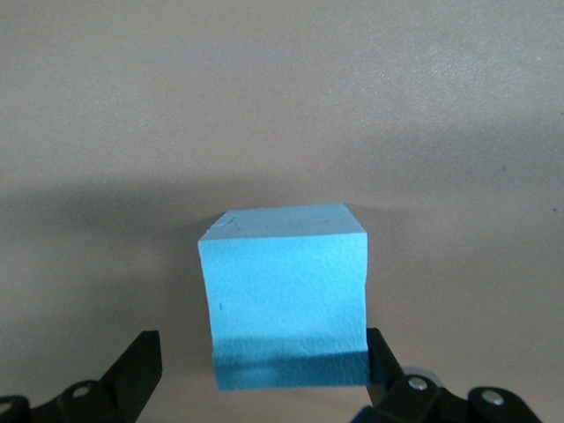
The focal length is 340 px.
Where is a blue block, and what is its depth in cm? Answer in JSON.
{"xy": [285, 269], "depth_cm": 11.8}
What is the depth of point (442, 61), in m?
0.15
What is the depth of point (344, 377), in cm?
12.5
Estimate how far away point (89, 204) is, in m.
0.17
